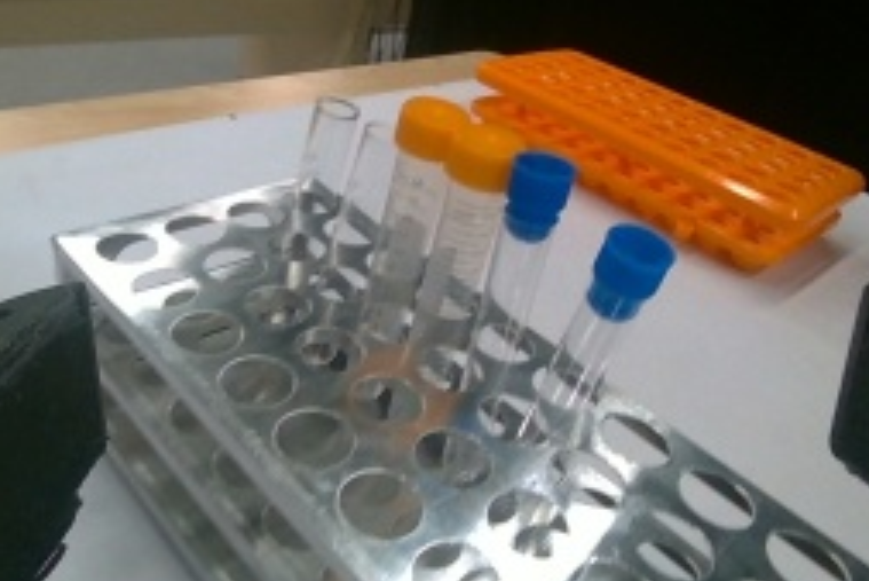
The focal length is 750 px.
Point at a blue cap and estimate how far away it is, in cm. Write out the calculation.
Position in the image: (540, 177)
Edge pixels: (521, 239), (549, 157)
Span in pixels = sqrt((549 - 521)**2 + (239 - 157)**2) = 87 px
True span ~ 2.2 cm
Depth = focal length * true span / span in pixels = 750 * 2.2 / 87 = 19.0 cm
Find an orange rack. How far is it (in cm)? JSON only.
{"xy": [740, 190], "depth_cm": 42.2}
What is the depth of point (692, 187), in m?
0.44
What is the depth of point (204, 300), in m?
0.21
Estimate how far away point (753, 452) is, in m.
0.31
